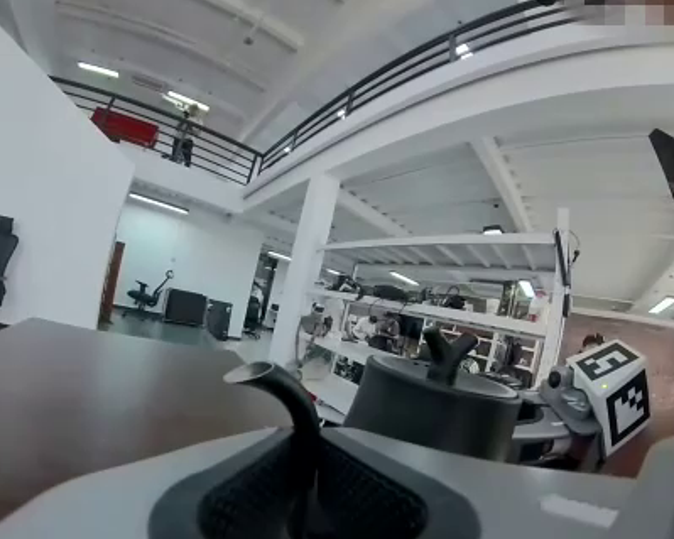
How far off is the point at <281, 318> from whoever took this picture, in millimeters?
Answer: 2341 mm.
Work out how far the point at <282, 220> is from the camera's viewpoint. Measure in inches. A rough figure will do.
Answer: 194 in.
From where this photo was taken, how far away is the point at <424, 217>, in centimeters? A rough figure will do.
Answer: 359 cm.
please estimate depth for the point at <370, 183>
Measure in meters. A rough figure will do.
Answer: 3.10 m.
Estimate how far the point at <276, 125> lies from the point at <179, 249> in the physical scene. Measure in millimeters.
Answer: 4128 mm.
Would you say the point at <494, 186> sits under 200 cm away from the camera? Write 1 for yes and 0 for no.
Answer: 0
